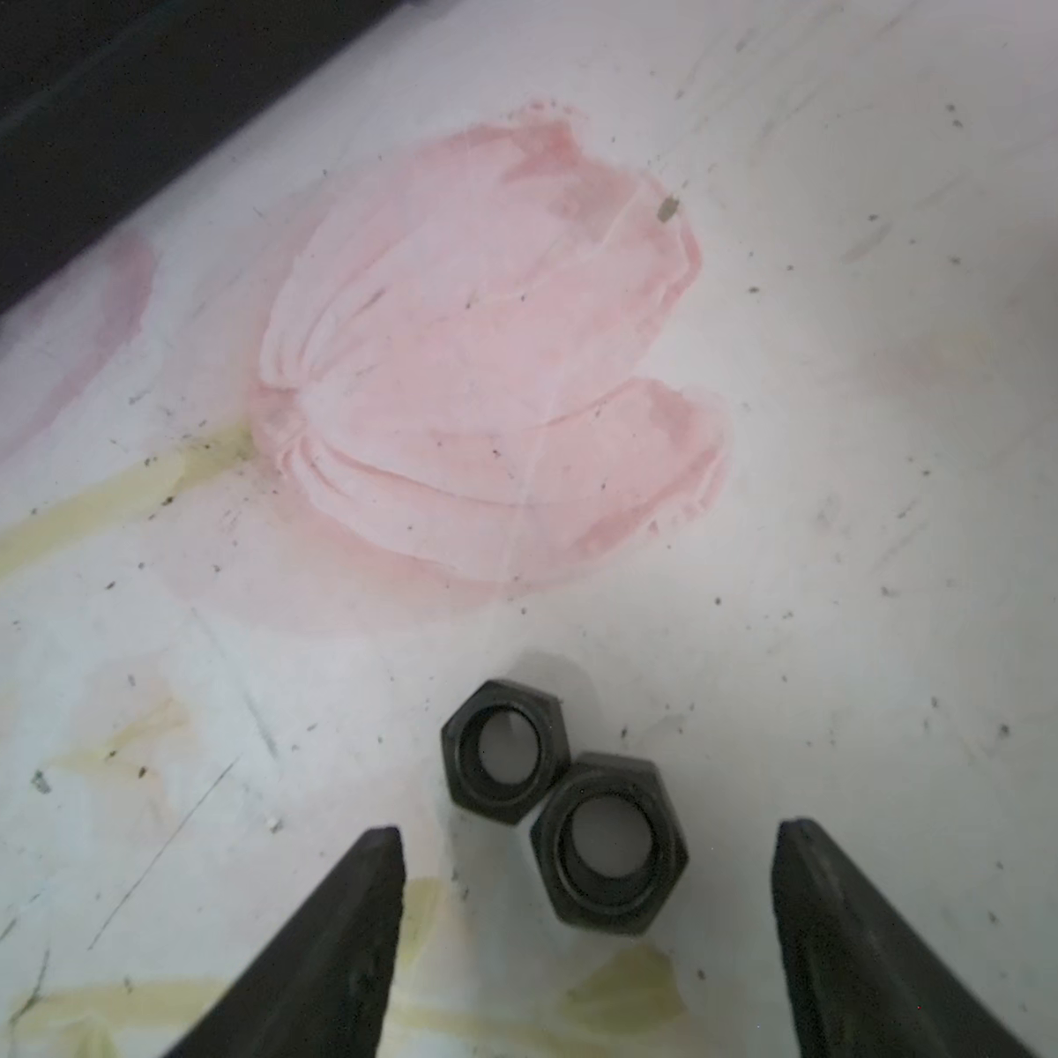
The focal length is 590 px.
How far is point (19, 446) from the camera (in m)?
0.146
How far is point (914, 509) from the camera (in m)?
0.118
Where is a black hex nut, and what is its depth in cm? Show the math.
Pixel: (612, 905)
Opposite edges: (539, 868), (678, 821)
Size in the image = √((678 - 539)² + (868 - 821)²) = 147 px
Physical size ≈ 2.4 cm
Depth = focal length · physical size / size in the image = 590 · 2.4 / 147 = 9.6 cm
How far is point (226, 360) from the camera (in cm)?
14.6
